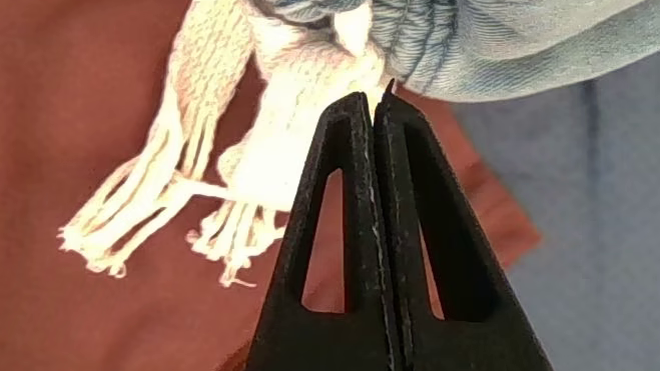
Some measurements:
The surface at (x=234, y=183) sits 214 mm from the camera.
From the viewpoint of this photo, the surface at (x=235, y=270) is 223 mm away.
Of the surface at (x=589, y=123) and the surface at (x=33, y=90), the one farther from the camera is the surface at (x=589, y=123).
Between the surface at (x=81, y=353) and the surface at (x=589, y=123), the distance is 223 mm.
In the real scene, the surface at (x=234, y=183) and the surface at (x=235, y=270) are separated by 31 mm, point to point.
A string stretched from the surface at (x=33, y=90) to the surface at (x=282, y=141) would measure 75 mm.
